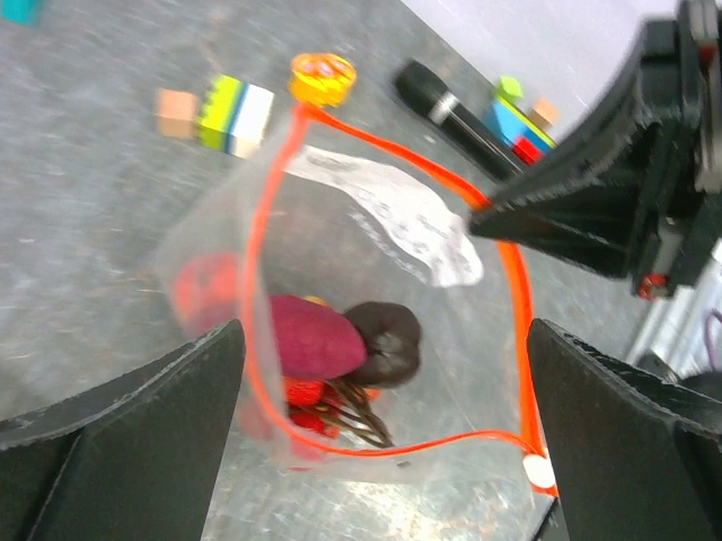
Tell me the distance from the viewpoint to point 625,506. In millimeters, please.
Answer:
85 mm
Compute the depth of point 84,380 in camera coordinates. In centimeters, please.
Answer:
37.3 cm
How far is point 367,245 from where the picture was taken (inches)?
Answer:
19.1 in
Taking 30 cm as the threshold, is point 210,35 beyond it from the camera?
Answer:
yes
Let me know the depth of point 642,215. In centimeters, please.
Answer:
17.9 cm
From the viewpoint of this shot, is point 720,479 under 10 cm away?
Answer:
yes
